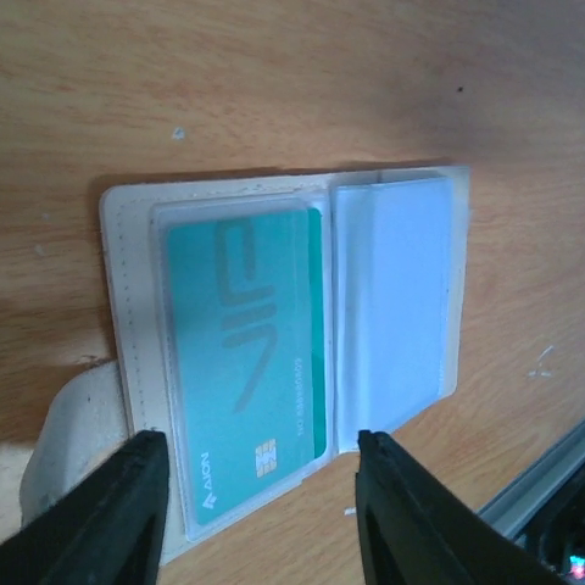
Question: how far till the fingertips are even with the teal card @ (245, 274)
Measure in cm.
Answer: 5.1 cm

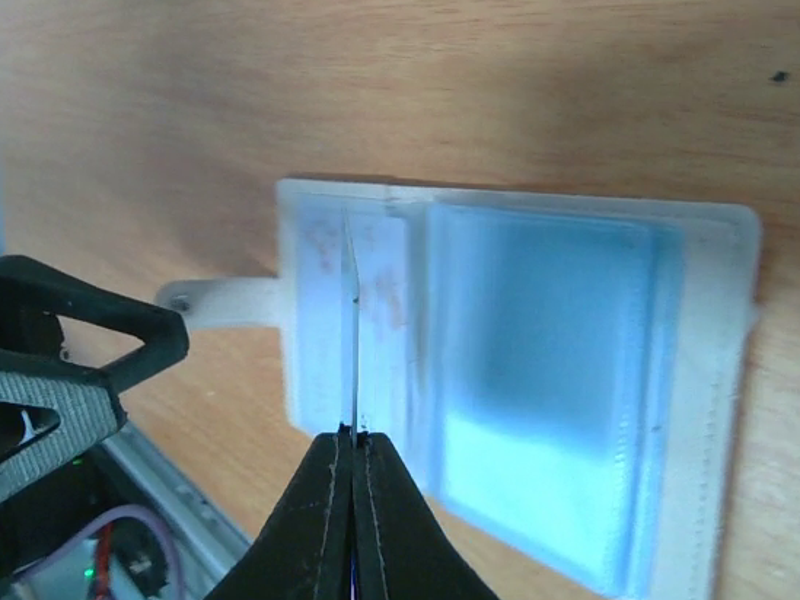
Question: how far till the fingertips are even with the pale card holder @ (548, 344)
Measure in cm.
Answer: 5.2 cm

